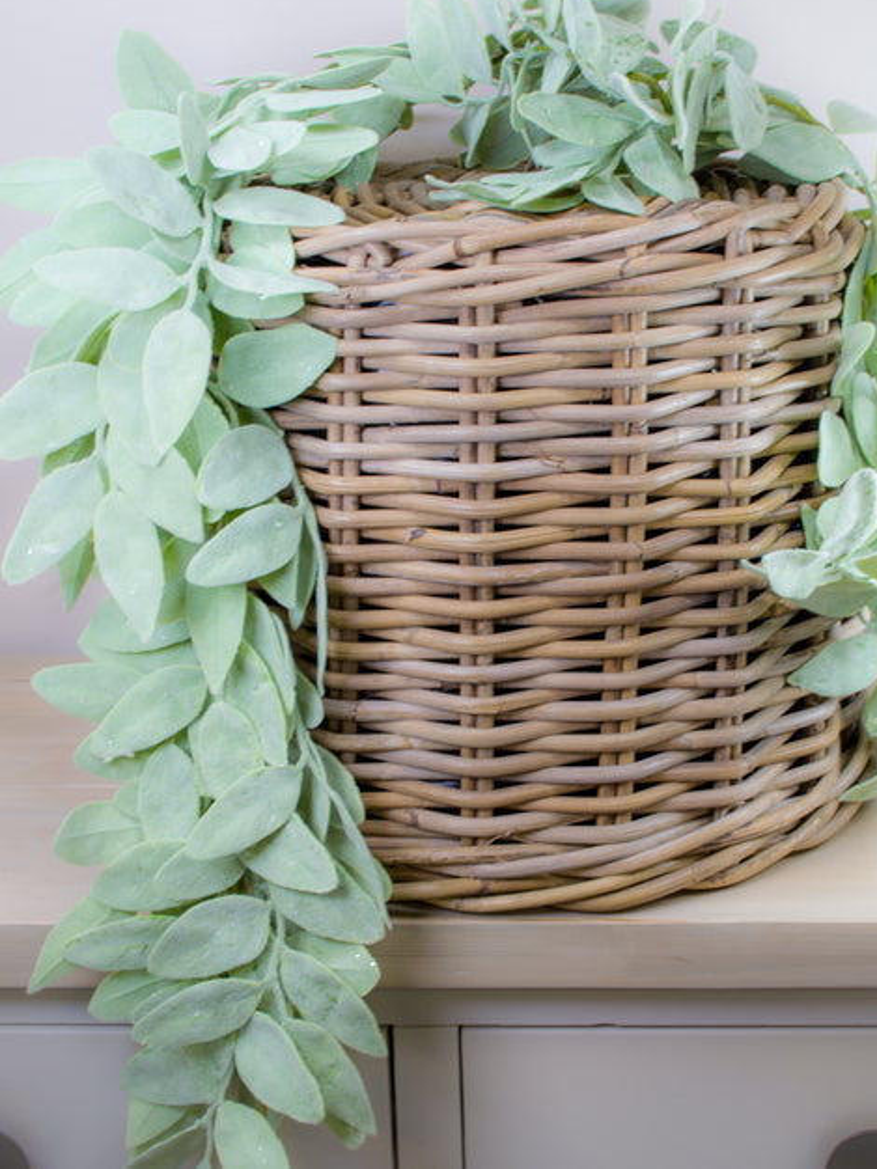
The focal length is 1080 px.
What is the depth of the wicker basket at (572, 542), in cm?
46.4
